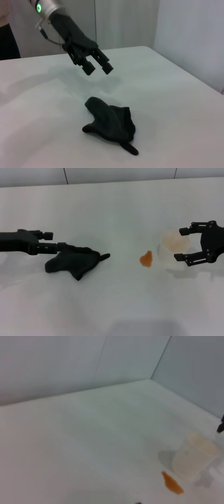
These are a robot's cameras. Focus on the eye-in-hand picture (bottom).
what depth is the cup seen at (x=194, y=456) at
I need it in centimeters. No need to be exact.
I'd estimate 41 cm.
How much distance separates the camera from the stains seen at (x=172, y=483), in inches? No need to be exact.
Looks like 16 in.
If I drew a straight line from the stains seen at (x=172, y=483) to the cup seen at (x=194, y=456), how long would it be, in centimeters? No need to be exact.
It's about 7 cm.
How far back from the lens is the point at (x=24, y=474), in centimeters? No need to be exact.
It's 31 cm away.
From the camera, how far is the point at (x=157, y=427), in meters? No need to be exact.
That's 0.59 m.
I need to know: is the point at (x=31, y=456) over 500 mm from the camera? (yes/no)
No
